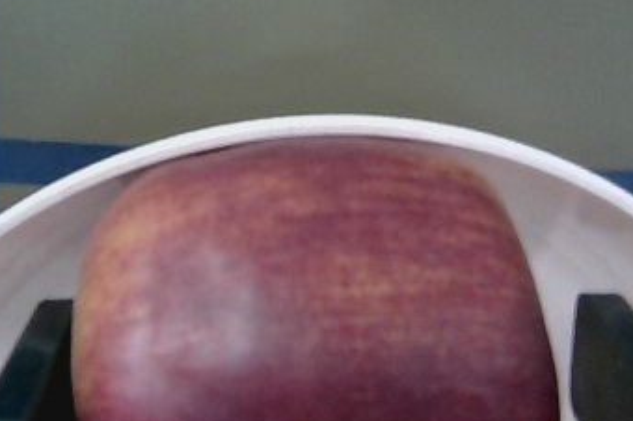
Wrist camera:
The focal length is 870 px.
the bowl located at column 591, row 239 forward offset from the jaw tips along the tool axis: 0.012 metres
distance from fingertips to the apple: 0.052 metres
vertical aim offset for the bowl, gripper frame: up by 0.013 metres
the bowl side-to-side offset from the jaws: right by 0.051 metres
